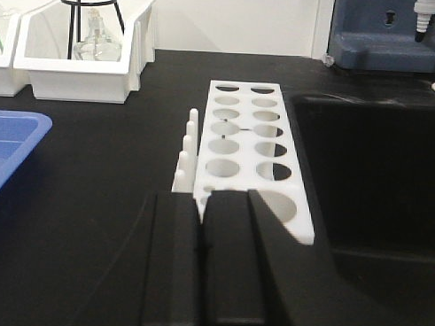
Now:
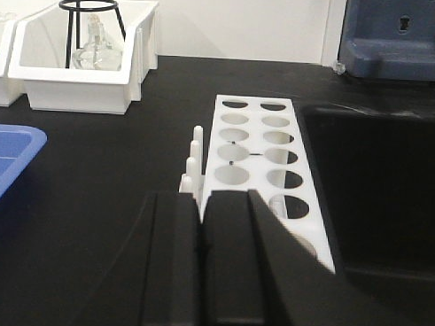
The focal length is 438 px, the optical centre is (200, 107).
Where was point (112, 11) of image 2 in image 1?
[112, 5]
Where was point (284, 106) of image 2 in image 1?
[273, 90]
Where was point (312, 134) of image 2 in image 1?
[301, 121]
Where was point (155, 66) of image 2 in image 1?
[152, 59]
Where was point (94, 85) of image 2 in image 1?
[95, 75]
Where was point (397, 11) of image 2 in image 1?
[383, 6]
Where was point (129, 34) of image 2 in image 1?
[128, 28]
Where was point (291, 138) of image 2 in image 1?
[278, 117]
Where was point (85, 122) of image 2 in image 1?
[87, 110]
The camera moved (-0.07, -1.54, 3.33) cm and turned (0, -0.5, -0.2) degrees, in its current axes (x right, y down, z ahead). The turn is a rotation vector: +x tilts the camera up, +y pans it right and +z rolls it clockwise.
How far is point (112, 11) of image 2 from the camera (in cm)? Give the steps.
Same point in image 1: (112, 5)
Lens distortion: small
Corrected for the turn = (112, 5) rotated by (0, 0.5, 0.2) degrees = (116, 5)
Parallax in y = 5 − 11 = -6 px, too small to triangulate
Depth by eye ≈ 65.1 cm
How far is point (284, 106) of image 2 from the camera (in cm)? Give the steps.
Same point in image 1: (273, 90)
Lens distortion: small
Corrected for the turn = (273, 90) rotated by (0, 0.5, 0.2) degrees = (277, 90)
Parallax in y = 90 − 106 = -16 px
Pixels from centre = 90 − 107 = -17 px
Depth = (focal length × move down − pixels from centre × move ahead) ÷ parallax = (438 × (-1.54) − (-17) × 3.33) ÷ (-16) = (-674.52 − (-56.61)) ÷ (-16) = -617.91 ÷ (-16) = 38.6 cm
